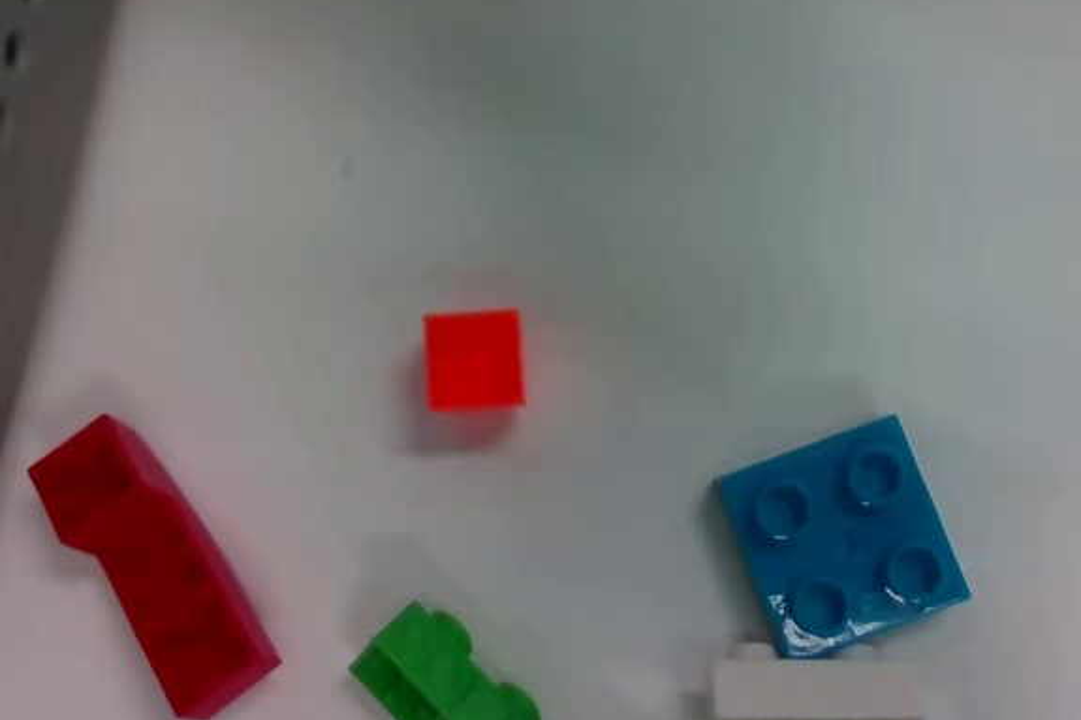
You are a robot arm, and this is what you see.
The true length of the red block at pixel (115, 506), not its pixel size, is 0.050 m.
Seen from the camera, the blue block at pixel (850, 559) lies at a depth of 0.188 m.
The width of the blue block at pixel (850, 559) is 0.032 m.
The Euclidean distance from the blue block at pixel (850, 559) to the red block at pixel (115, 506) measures 0.119 m.
